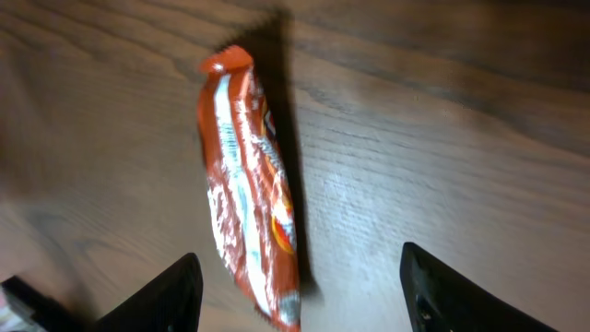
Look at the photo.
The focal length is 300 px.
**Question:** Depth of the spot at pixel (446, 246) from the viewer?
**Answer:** The camera is 151 mm from the spot at pixel (446, 246).

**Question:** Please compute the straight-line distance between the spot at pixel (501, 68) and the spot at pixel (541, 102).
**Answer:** Around 20 mm, point to point.

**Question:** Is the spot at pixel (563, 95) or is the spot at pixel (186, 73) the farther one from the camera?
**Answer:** The spot at pixel (186, 73), it's more distant.

